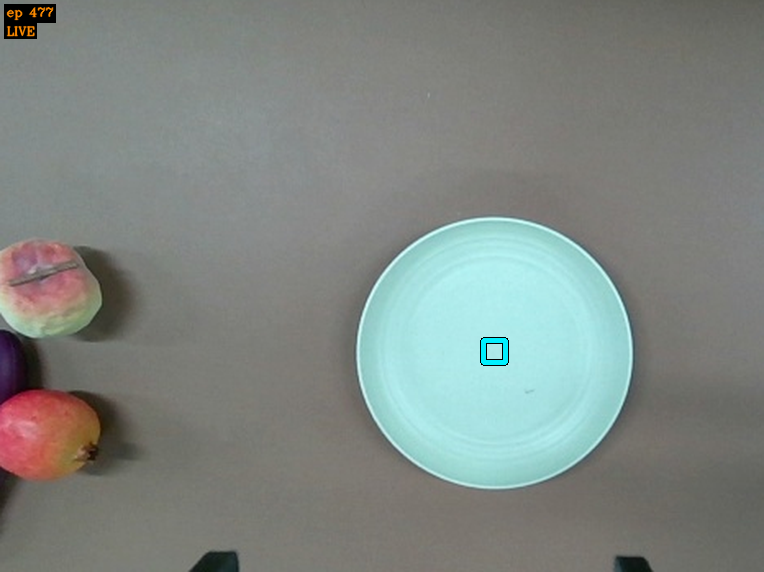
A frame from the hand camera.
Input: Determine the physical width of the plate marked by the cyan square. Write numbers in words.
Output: Twenty-three centimetres.
